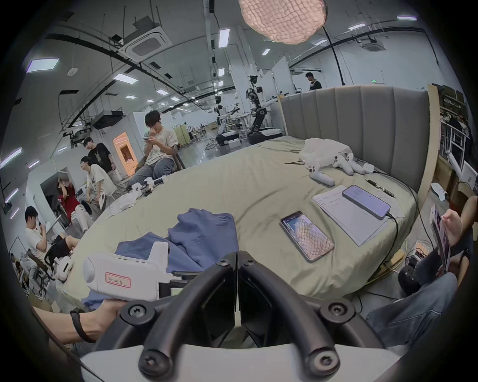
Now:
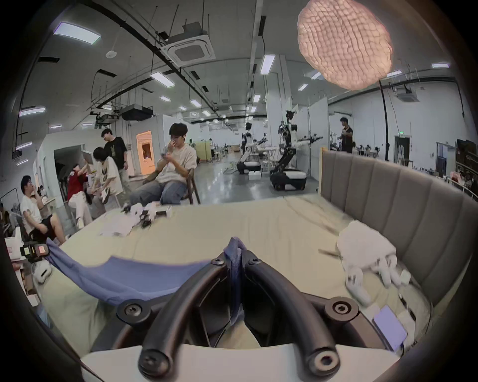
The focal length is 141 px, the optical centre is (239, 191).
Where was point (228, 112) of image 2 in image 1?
[196, 92]
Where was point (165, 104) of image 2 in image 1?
[132, 102]
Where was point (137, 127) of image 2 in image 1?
[111, 132]
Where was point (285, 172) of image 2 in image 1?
[261, 132]
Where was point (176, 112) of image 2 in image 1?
[145, 106]
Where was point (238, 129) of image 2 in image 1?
[210, 107]
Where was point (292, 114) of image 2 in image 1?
[256, 78]
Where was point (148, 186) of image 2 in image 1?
[140, 171]
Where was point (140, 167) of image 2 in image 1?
[124, 170]
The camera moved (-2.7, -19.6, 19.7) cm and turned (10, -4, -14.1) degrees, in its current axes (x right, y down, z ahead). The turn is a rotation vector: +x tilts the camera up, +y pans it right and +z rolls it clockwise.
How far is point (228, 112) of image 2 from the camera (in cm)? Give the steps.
Same point in image 1: (196, 92)
Lens distortion: too large to triangulate
Depth ~ 714.8 cm
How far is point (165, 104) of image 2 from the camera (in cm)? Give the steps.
Same point in image 1: (132, 102)
Lens distortion: too large to triangulate
Depth ~ 612.5 cm
